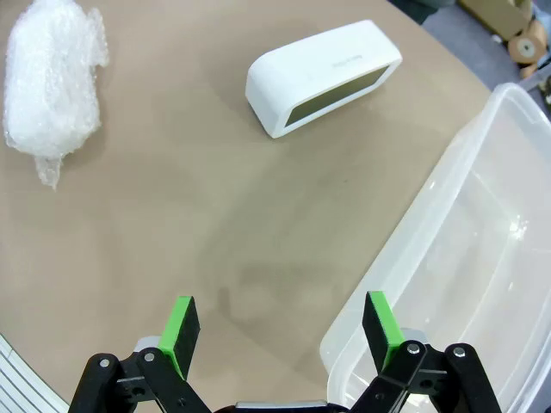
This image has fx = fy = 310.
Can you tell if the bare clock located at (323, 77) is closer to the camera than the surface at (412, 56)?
Yes.
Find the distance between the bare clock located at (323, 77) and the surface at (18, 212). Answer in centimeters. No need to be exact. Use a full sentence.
Measured in 3D, the distance from the bare clock located at (323, 77) to the surface at (18, 212) is 31cm.
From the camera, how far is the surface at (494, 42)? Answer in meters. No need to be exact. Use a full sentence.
In camera coordinates, the surface at (494, 42) has a depth of 1.66m.
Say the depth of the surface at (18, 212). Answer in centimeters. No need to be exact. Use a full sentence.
In camera coordinates, the surface at (18, 212) has a depth of 23cm.
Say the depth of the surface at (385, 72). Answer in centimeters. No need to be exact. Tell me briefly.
The surface at (385, 72) is at a depth of 26cm.
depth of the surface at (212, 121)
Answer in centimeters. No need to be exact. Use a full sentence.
Looking through the camera, the surface at (212, 121) is about 28cm away.
